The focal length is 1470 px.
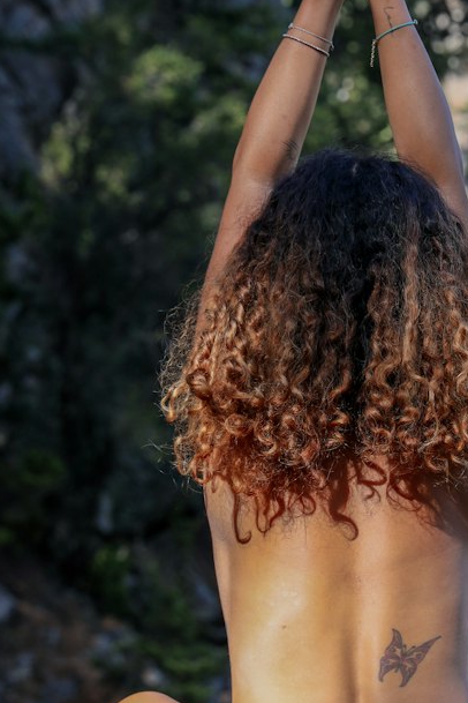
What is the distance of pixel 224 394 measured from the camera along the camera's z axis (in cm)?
204

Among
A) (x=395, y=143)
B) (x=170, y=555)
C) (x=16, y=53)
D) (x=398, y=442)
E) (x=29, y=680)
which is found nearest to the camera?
(x=398, y=442)

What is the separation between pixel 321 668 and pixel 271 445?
311 millimetres

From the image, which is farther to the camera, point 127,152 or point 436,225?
point 127,152

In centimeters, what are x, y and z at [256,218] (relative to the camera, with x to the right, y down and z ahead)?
(3, -19, 216)

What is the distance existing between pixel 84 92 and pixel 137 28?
54cm

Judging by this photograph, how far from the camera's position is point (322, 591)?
79.1 inches

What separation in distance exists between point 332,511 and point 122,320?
285 inches

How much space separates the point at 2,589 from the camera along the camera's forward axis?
857 centimetres

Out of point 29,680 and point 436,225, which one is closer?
point 436,225

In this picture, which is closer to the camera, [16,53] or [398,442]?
[398,442]

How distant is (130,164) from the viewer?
9265 mm

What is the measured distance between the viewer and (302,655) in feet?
6.51

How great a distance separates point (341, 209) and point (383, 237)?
8 cm

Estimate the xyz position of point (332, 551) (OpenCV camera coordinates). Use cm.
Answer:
(14, 28, 202)

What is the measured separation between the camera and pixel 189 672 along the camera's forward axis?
8.21 meters

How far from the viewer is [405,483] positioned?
202 cm

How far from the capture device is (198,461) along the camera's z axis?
6.88 feet

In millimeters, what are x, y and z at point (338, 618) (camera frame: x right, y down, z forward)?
(143, 366, 1999)

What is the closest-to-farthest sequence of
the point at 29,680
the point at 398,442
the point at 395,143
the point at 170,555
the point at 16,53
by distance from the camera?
the point at 398,442, the point at 395,143, the point at 29,680, the point at 170,555, the point at 16,53

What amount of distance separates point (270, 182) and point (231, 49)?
7.45 m

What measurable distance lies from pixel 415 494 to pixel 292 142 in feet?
2.04

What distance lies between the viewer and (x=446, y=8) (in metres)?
12.5
